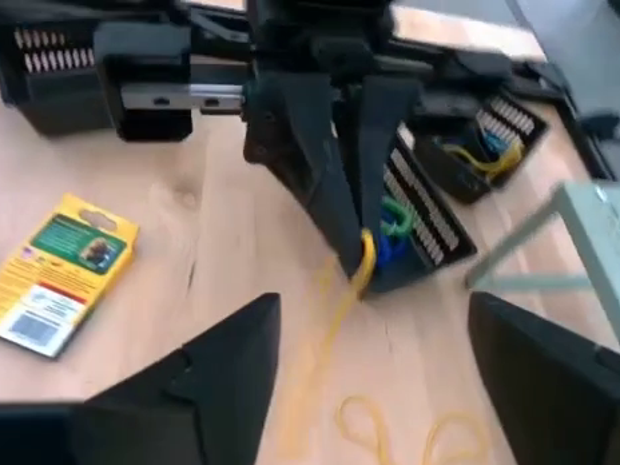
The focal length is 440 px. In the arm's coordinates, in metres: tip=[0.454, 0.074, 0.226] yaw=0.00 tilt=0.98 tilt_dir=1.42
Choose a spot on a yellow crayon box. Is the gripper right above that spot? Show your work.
Yellow crayon box: pixel (30, 306)
Spot straight below the gripper: (279, 453)
Offset right in the picture: about -0.185 m
Offset up in the picture: about 0.085 m
Picture right, in the arm's axes = (cos(yaw), sin(yaw)) = (cos(0.00), sin(0.00)) = (1.000, 0.000)
Picture up, in the arm's axes = (-sin(yaw), cos(yaw)) = (0.000, 1.000)
Move = offset right * picture right + offset up * picture up = -0.185 * (1.000, 0.000) + 0.085 * (0.000, 1.000) = (-0.185, 0.085) m
Target = tip + move = (0.454, 0.074) + (-0.185, 0.085) = (0.269, 0.159) m
Length of the move = sqrt((-0.185)^2 + 0.085^2) = 0.204 m
Lined up (within 0.02 m)? 0.204 >= 0.02, so no
